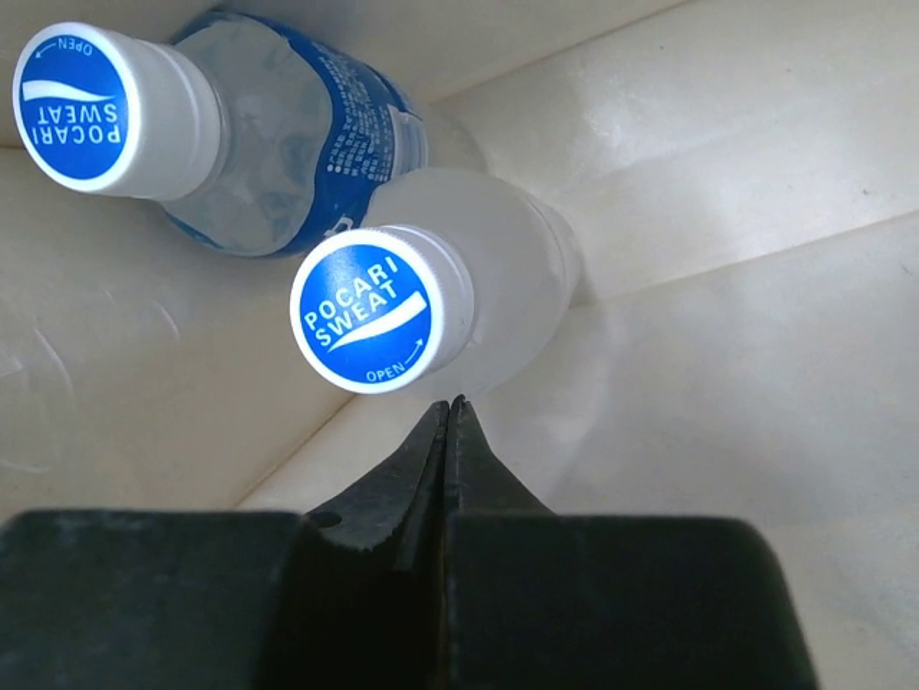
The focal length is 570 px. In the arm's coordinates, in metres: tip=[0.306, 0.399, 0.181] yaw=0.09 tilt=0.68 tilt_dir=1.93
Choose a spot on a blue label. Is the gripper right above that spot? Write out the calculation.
Blue label: pixel (72, 89)
Spot straight below the gripper: (528, 310)
Gap right in the image ≈ -0.057 m
Gap up in the image ≈ 0.073 m
Image right, in the arm's axes = (cos(yaw), sin(yaw)) = (cos(0.09), sin(0.09)) = (0.996, 0.090)
Image up, in the arm's axes = (-sin(yaw), cos(yaw)) = (-0.090, 0.996)
Move = gap right * image right + gap up * image up = -0.057 * (0.996, 0.090) + 0.073 * (-0.090, 0.996) = (-0.063, 0.068) m
Target = tip + move = (0.306, 0.399) + (-0.063, 0.068) = (0.243, 0.467) m
Distance to move = sqrt((-0.063)^2 + 0.068^2) = 0.093 m
Lined up (within 0.02 m)? 0.093 >= 0.02, so no
